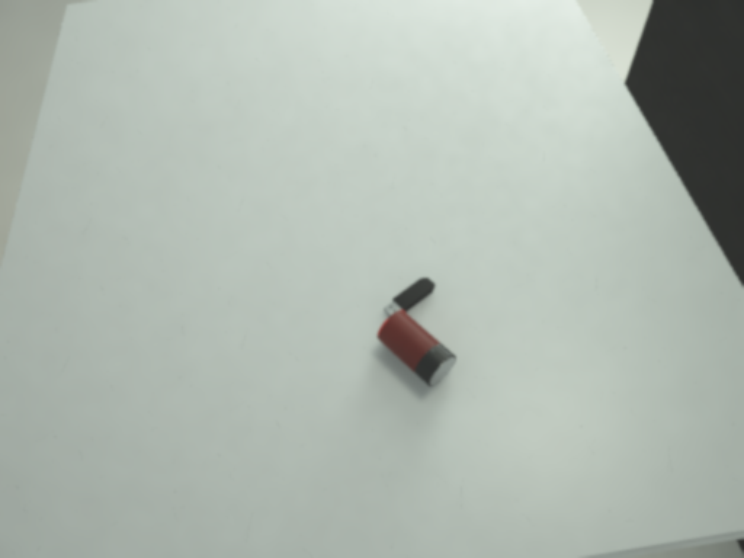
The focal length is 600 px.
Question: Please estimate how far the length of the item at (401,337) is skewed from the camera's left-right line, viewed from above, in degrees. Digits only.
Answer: 47

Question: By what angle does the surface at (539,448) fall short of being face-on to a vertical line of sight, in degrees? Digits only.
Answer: 0

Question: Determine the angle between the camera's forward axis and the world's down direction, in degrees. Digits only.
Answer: 34

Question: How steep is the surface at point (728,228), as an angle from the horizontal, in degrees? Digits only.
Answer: 90

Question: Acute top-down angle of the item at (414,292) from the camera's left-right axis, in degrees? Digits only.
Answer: 39

